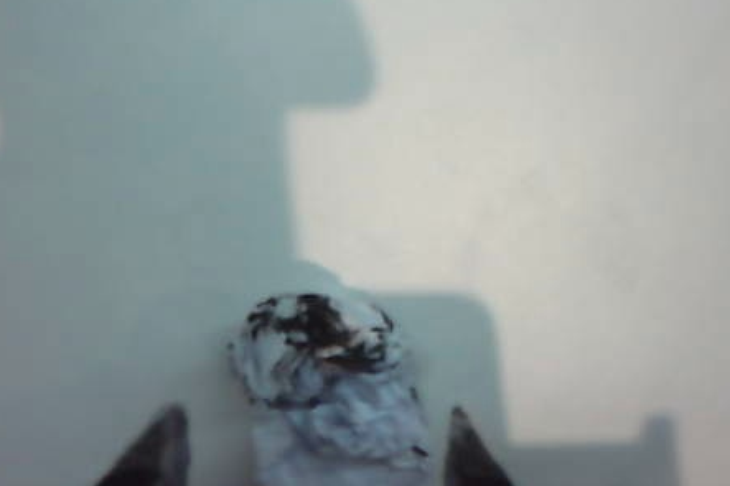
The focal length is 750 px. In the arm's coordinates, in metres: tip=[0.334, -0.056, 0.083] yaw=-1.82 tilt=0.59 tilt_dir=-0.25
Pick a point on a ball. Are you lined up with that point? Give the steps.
Ball: at (328, 374)
Where the gripper would land: (333, 375)
Gap right in the picture ≈ -0.001 m
Gap up in the picture ≈ 0.001 m
Picture right, in the arm's axes = (cos(yaw), sin(yaw)) = (cos(-1.82), sin(-1.82)) = (-0.247, -0.969)
Picture up, in the arm's axes = (-sin(yaw), cos(yaw)) = (0.969, -0.247)
Move = gap right × picture right + gap up × picture up = -0.001 × (-0.247, -0.969) + 0.001 × (0.969, -0.247) = (0.001, 0.001) m
Goal = tip + move = (0.334, -0.056) + (0.001, 0.001) = (0.335, -0.055) m
Distance to move = √(0.001² + 0.001²) = 0.001 m
Lined up (within 0.02 m)? 0.001 < 0.02, so yes
